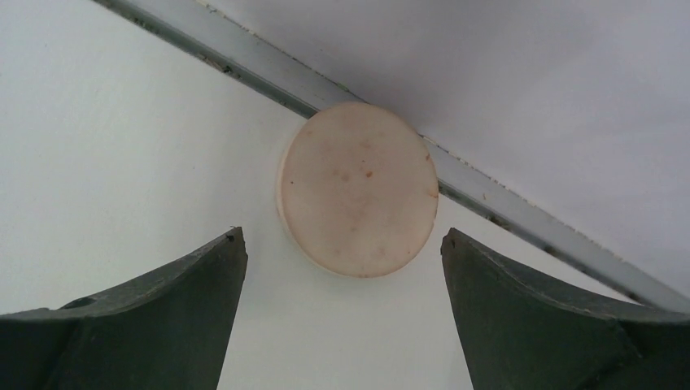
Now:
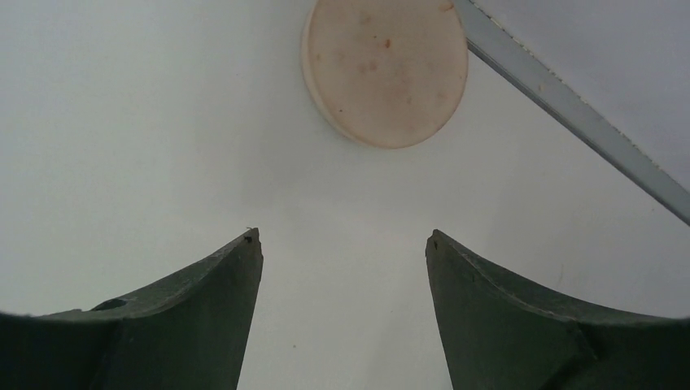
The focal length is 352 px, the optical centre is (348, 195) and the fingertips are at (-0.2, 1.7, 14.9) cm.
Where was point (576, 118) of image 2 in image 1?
[527, 222]
